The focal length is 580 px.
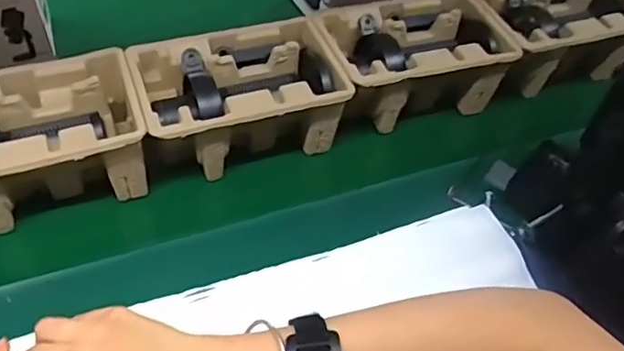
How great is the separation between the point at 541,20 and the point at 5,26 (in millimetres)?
682

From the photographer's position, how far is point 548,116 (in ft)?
2.870

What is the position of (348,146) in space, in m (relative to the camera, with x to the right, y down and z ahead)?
(0.045, -0.037, 0.725)

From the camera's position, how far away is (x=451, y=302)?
0.394 m

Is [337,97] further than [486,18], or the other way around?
[486,18]

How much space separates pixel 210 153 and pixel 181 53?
12.2 centimetres

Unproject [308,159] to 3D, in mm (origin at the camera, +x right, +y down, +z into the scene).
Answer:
(-4, -20, 711)

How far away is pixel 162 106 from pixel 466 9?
0.410 meters

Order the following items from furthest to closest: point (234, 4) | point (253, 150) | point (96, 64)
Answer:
1. point (234, 4)
2. point (253, 150)
3. point (96, 64)

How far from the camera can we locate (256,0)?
929mm

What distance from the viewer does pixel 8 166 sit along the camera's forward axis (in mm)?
518

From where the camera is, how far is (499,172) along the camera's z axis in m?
0.687

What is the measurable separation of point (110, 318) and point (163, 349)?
0.136 feet

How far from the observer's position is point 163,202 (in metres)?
0.692

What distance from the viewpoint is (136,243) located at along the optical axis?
0.692 meters

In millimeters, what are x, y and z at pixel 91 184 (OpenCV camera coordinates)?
(-242, 10, 625)

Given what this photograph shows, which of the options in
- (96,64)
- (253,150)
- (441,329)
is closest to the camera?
(441,329)

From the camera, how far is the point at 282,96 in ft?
2.029

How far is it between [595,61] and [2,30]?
0.772 m

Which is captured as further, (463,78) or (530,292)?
(463,78)

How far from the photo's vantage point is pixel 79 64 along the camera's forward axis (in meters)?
0.620

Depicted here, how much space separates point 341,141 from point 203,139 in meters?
0.190

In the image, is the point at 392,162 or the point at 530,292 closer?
the point at 530,292
